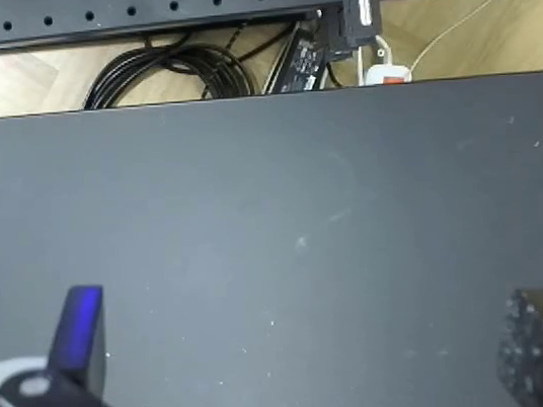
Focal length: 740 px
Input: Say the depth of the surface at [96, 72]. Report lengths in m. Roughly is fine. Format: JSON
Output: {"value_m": 1.32}
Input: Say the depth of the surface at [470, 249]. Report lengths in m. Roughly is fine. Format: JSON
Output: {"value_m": 0.62}
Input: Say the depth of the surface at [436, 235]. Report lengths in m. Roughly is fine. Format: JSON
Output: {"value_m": 0.62}
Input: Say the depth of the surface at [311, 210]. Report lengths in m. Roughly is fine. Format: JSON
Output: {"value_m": 0.61}
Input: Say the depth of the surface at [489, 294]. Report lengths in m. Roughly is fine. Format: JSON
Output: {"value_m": 0.63}
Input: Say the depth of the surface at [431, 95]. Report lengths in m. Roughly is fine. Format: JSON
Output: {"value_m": 0.60}
